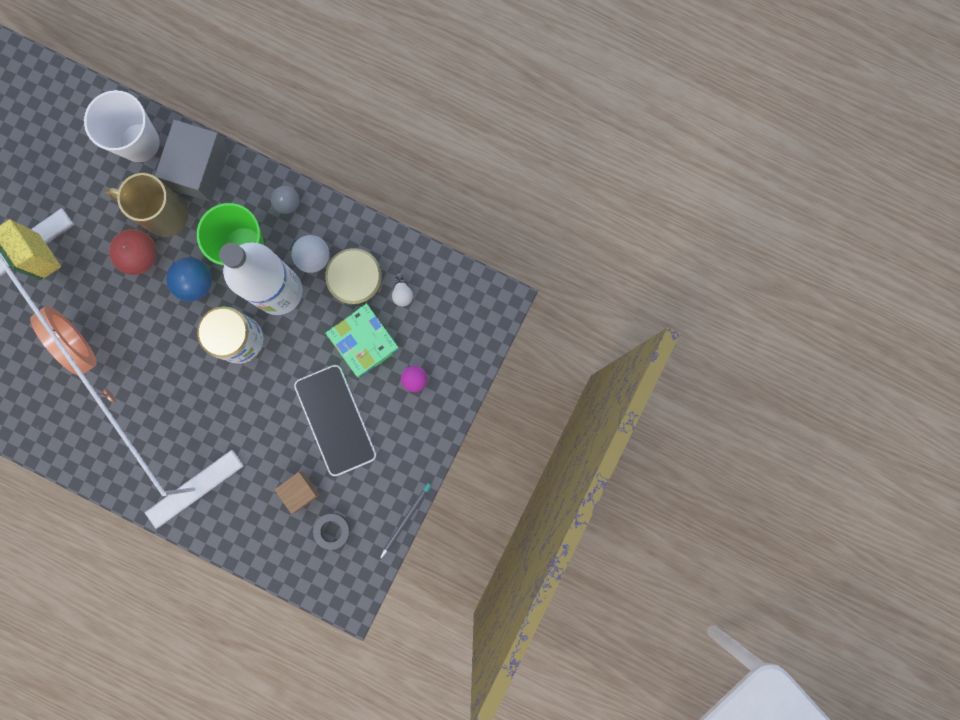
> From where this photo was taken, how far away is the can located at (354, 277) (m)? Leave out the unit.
1.57
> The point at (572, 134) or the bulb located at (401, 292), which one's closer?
bulb located at (401, 292)
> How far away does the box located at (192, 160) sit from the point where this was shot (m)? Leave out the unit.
1.54
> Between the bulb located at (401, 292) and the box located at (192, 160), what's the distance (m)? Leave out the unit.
0.37
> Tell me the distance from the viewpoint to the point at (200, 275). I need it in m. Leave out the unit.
1.54
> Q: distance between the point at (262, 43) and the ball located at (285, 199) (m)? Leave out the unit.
1.10
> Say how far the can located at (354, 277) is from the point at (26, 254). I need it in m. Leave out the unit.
0.46
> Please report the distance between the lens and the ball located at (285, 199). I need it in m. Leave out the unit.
1.57
